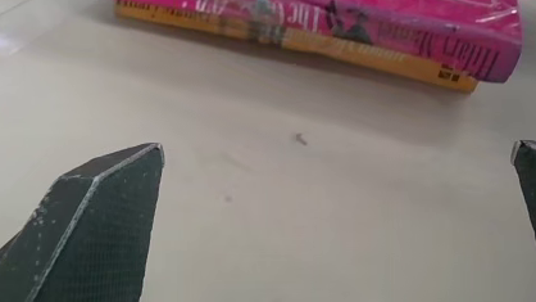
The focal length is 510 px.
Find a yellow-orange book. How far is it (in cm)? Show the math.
Location: (354, 53)
Opposite edges: (117, 2), (477, 81)
Apparent span = sqrt((477 - 117)^2 + (81 - 2)^2) = 369 px
True span: about 21.4 cm
Depth = focal length * true span / apparent span = 510 * 21.4 / 369 = 29.6 cm
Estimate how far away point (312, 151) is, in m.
0.246
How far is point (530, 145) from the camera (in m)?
0.096
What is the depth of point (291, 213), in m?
0.216
